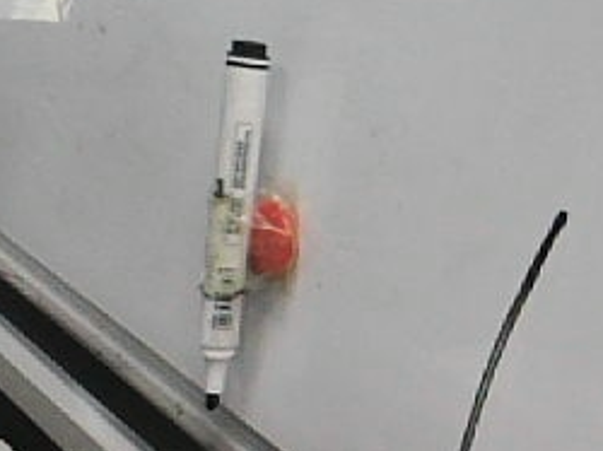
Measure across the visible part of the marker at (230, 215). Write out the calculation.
Physical size ≈ 14.2 cm
Edge pixels: (209, 408), (250, 42)
Size in the image = √((250 - 209)² + (408 - 42)²) = 368 px
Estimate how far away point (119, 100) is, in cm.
51.0
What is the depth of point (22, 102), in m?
0.572
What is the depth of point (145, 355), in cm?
50.8
